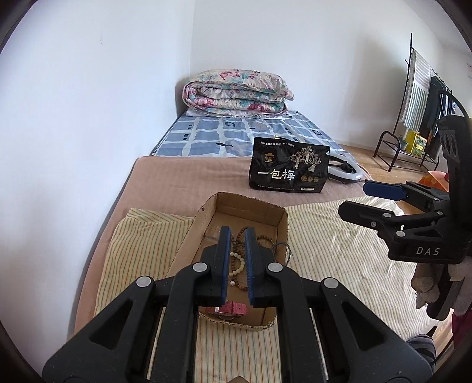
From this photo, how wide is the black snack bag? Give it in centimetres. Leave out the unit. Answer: 15.3
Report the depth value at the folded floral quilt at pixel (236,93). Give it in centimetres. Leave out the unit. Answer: 108.0
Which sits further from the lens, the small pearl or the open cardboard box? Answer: open cardboard box
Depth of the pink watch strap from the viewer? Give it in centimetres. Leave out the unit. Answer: 21.2
